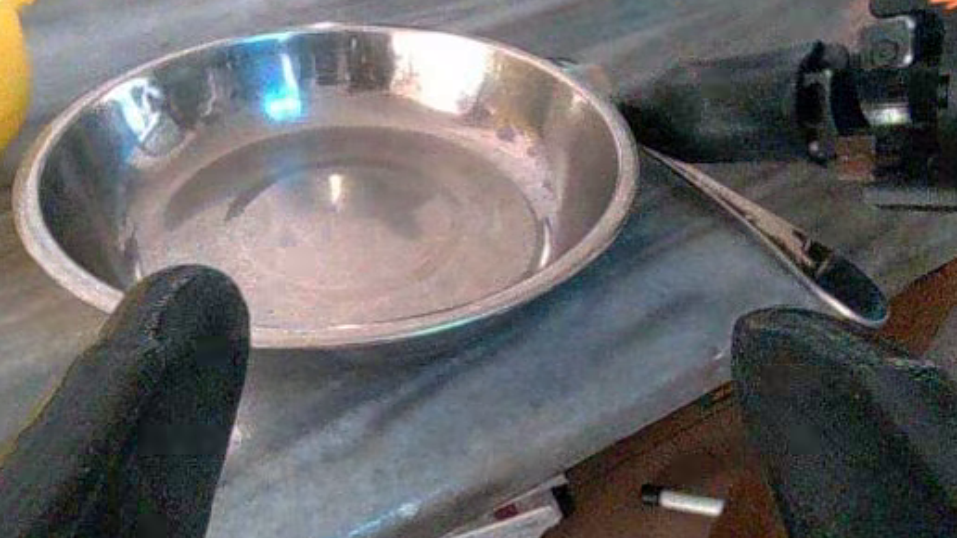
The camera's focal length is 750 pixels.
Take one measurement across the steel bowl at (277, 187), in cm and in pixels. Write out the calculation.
Real size ≈ 15.1 cm
Edge pixels: (15, 187), (635, 187)
Apparent size = 635 − 15 = 620 px
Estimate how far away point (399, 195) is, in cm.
23.5
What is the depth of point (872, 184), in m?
0.188
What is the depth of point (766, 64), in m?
0.198
